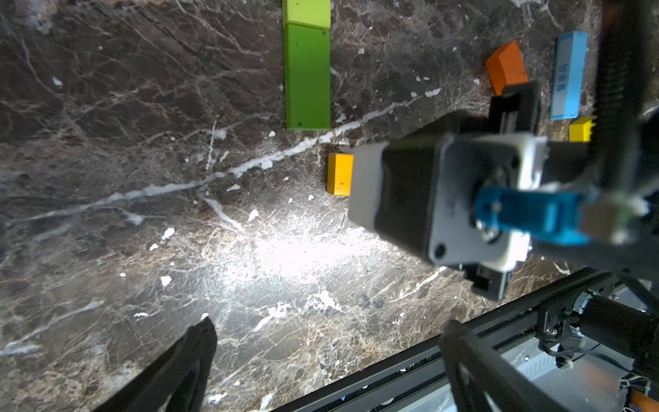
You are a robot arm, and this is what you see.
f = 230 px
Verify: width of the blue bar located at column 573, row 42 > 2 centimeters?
Yep.
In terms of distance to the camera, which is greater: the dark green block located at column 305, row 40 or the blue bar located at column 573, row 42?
blue bar
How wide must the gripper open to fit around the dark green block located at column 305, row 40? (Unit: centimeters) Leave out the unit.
3.1
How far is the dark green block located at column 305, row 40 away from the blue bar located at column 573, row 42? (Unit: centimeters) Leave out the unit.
31.1
